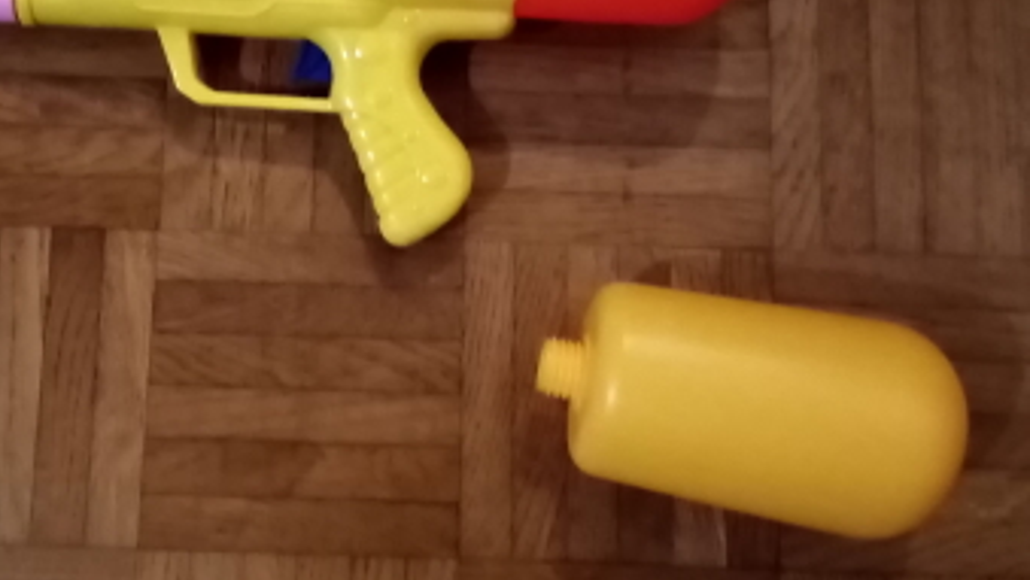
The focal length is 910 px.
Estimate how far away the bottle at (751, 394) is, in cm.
38.1
